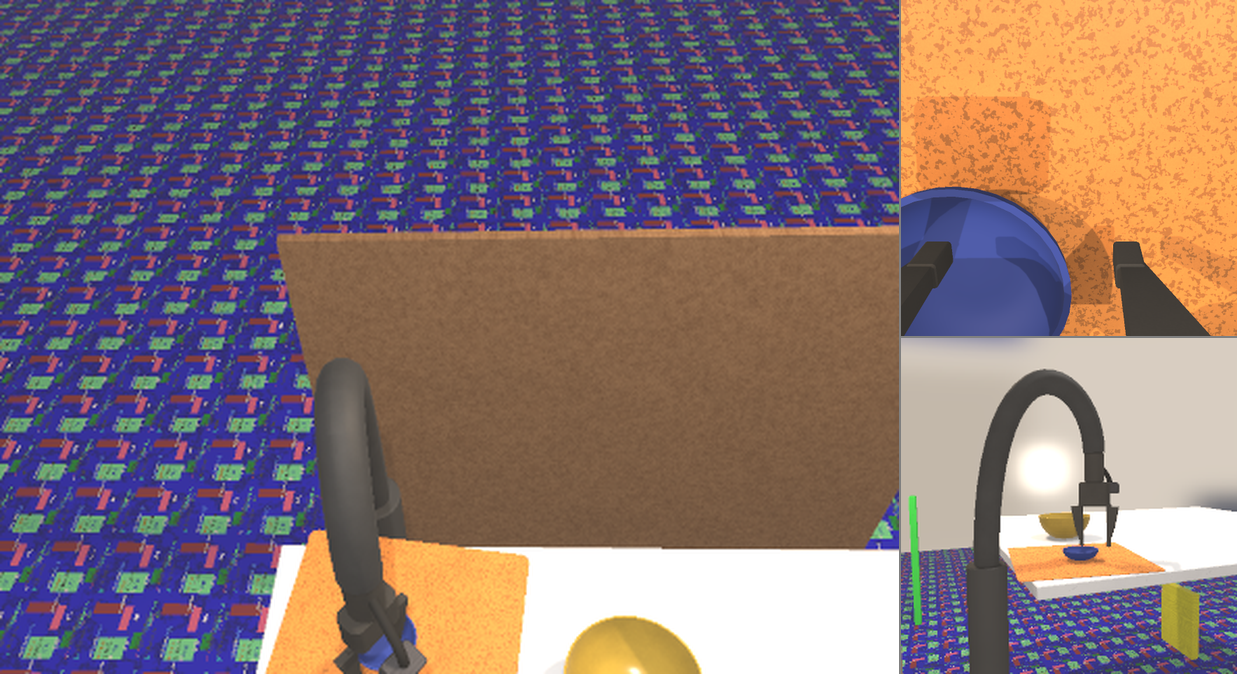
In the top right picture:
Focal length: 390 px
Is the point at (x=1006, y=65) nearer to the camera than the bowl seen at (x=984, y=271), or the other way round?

The point at (x=1006, y=65).

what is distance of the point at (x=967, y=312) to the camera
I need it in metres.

Approximately 0.191 metres.

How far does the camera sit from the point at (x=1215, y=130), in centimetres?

Approximately 16.4 centimetres.

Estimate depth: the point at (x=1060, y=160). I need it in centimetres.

Approximately 17.1 centimetres.

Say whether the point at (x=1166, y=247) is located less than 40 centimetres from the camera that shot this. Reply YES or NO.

YES.

